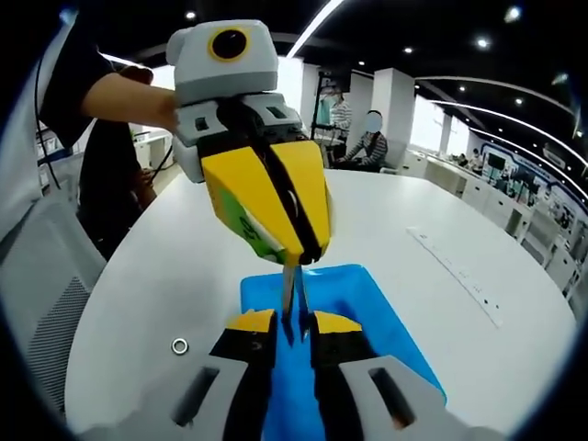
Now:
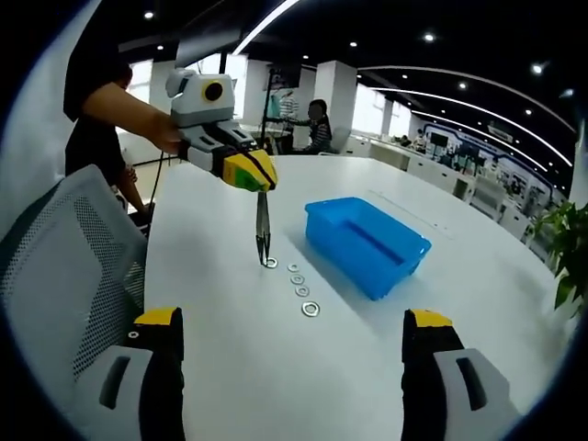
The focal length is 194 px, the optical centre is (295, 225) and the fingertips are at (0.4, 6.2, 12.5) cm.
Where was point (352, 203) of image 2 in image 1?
[351, 274]
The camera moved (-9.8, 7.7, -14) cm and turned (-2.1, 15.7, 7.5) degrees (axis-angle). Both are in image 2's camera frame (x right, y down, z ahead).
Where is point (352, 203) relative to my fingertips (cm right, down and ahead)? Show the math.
In image 1: (351, 274)
Lens distortion: small
Without the rotation = (351, 274) rotated by (2.1, -15.7, -7.5) degrees = (301, 261)
Disparity in y = 261 − 203 = 58 px
Pixels from centre = 261 − 225 = 36 px
Depth = (focal length × move down − pixels from centre × move ahead) / disparity = (194 × 7.7 − 36 × (-14)) / 58 = (1493.8 − (-504)) / 58 = 1997.8 / 58 = 34.4 cm
Right of the camera ≈ 10.5 cm
Down from the camera ≈ -3.9 cm
Offset = (right, down, depth) − fingertips = (10.5, -3.9, 34.4) − (0.4, 6.2, 12.5) = (10.1, -10.1, 21.9) cm
Between the fingers? no
